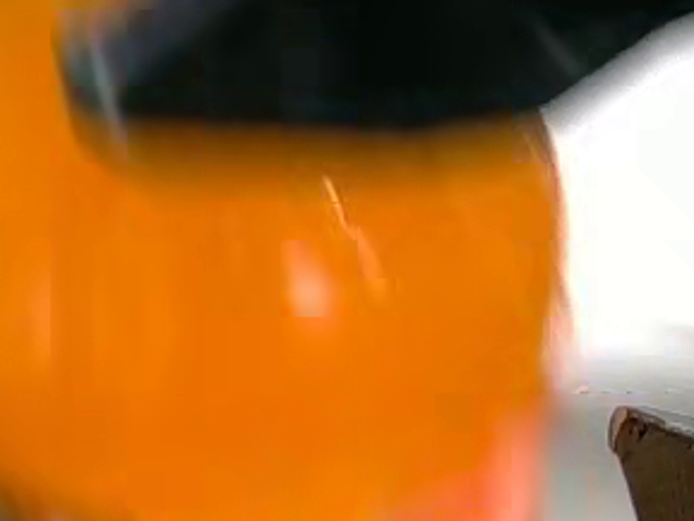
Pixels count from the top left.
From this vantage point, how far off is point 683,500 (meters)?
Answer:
Point 683,500 sits about 0.091 m away.
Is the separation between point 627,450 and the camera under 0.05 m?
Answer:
No
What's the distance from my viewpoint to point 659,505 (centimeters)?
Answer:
It's about 9.5 cm away.
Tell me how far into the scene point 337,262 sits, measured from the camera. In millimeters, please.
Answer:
70 mm.
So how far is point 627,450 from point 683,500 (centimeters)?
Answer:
Estimated: 1.0 cm.
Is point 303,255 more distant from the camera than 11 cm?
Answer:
No
